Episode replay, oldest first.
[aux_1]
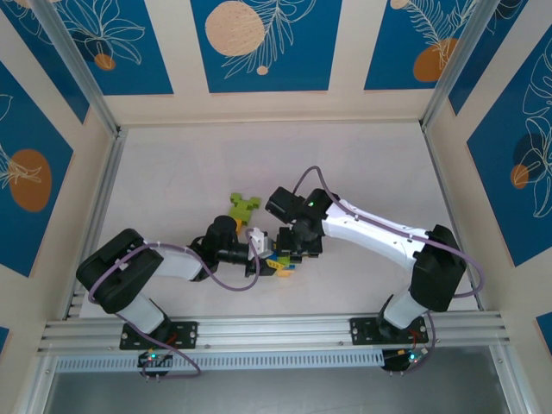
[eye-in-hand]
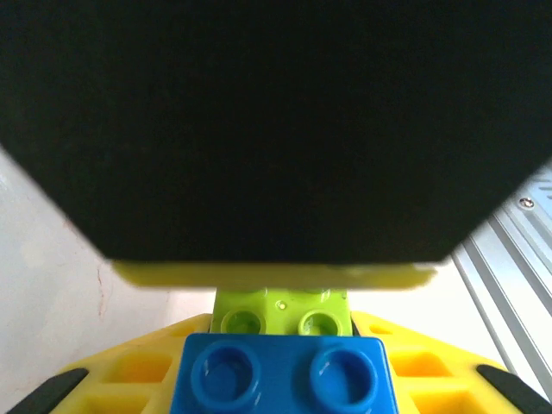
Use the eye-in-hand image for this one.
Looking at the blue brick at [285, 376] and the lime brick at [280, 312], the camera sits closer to the blue brick.
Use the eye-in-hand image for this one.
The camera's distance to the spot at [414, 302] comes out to 20.0 centimeters.
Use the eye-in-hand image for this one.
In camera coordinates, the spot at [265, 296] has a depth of 7.8 centimeters.
